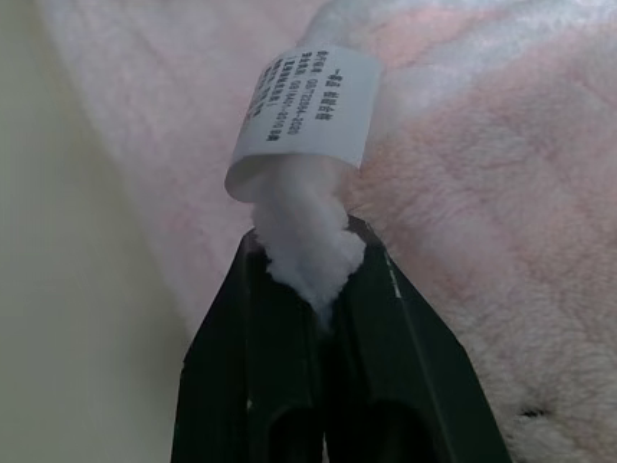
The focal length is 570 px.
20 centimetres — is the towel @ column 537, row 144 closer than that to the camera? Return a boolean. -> true
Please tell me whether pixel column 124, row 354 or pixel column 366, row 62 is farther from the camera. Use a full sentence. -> Comparing pixel column 366, row 62 and pixel column 124, row 354, the more distant object is pixel column 124, row 354.
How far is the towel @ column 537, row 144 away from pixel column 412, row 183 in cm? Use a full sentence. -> The straight-line distance between the towel @ column 537, row 144 and pixel column 412, row 183 is 2.1 centimetres.
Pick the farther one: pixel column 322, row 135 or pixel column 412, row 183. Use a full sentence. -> Seen from the camera, of pixel column 322, row 135 and pixel column 412, row 183 the further one is pixel column 412, row 183.
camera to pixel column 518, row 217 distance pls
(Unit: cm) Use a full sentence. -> Measured from the camera, pixel column 518, row 217 is 9.2 centimetres away.
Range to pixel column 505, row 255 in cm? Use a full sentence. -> Pixel column 505, row 255 is at a depth of 8.9 centimetres.
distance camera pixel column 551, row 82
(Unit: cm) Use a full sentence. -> The camera is separated from pixel column 551, row 82 by 10.2 centimetres.
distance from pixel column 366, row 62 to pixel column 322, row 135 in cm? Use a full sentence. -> Pixel column 322, row 135 lies at a distance from pixel column 366, row 62 of about 1.7 centimetres.
